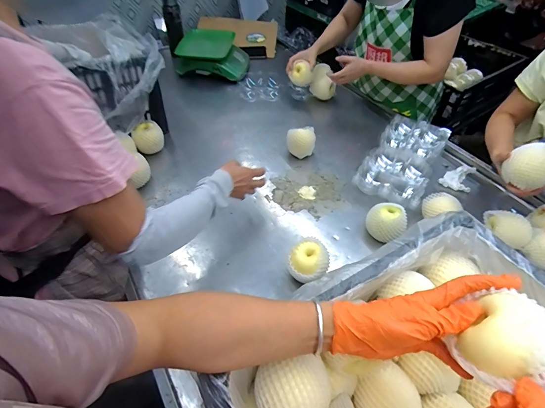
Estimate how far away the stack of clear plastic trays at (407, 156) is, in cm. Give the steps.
Edge pixels: (422, 120), (386, 200)
True size ≈ 27.1 cm
Apparent size = √((422 - 386)² + (200 - 120)²) = 88 px
Focal length ≈ 320 px
Distance from the camera = focal length · true size / apparent size = 320 · 27.1 / 88 = 98.5 cm
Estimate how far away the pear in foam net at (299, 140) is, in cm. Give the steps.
Edge pixels: (301, 127), (301, 159)
True size ≈ 10.3 cm
Apparent size = 159 - 127 = 32 px
Distance from the camera = focal length · true size / apparent size = 320 · 10.3 / 32 = 103.0 cm
